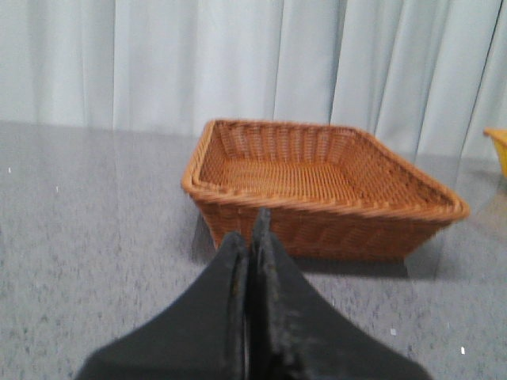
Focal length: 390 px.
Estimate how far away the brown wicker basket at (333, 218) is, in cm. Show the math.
True size ≈ 23.9 cm
Edge pixels: (181, 181), (465, 201)
Size in pixels = √((465 − 181)² + (201 − 181)²) = 285 px
Distance = focal length × true size ÷ size in pixels = 390 × 23.9 ÷ 285 = 32.7 cm
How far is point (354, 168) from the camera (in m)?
0.544
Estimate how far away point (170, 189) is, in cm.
48.9
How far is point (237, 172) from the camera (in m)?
0.546
